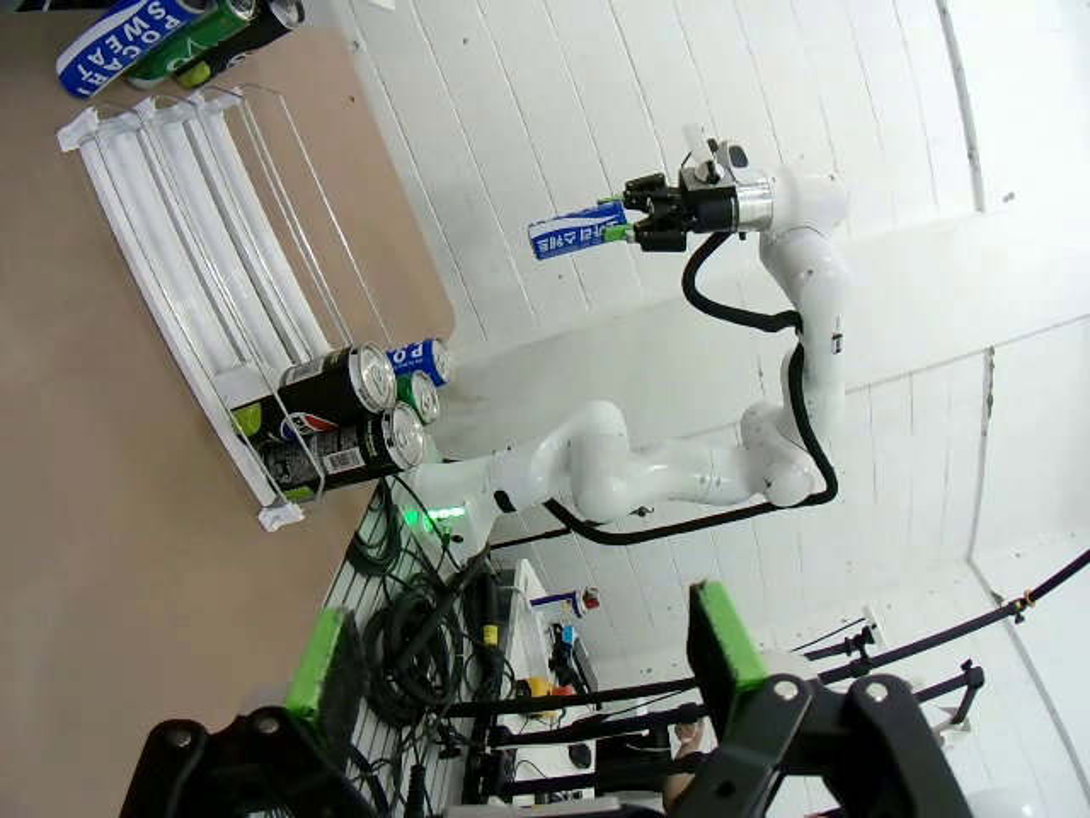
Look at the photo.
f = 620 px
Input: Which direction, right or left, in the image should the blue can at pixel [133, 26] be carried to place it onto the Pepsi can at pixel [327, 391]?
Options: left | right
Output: right
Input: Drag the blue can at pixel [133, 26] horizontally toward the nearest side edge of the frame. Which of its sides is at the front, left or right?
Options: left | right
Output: left
